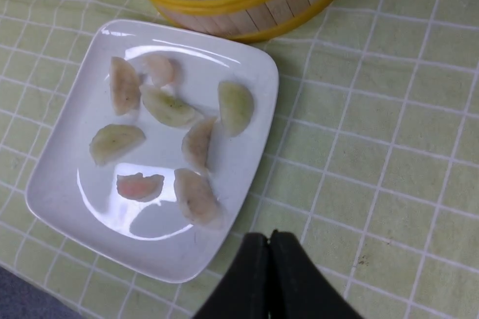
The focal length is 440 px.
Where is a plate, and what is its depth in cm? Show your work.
Location: (107, 205)
Endpoints: (107, 257), (206, 34)
Span in pixels = √((206 - 107)² + (257 - 34)²) = 244 px
True span ≈ 24.4 cm
Distance = focal length × true span / span in pixels = 440 × 24.4 / 244 = 44.0 cm
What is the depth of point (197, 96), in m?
0.45
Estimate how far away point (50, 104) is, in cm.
53.8
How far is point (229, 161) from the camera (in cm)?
42.4
